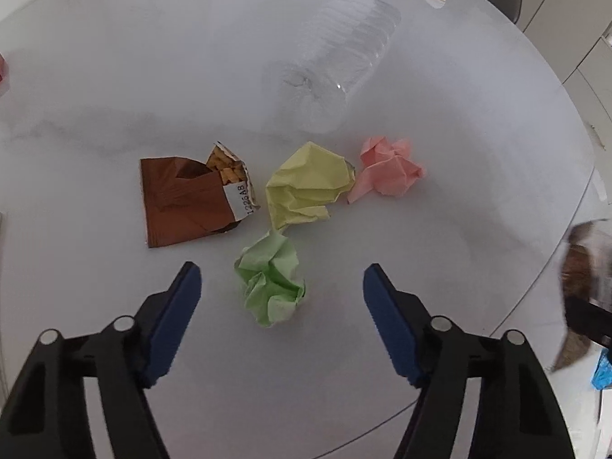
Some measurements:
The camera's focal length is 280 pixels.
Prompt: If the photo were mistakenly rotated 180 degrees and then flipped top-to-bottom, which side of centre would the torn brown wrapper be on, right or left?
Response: right

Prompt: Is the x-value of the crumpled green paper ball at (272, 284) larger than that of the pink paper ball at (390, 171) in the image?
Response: no

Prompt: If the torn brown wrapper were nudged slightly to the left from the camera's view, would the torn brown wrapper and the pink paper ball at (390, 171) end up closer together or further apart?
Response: further apart

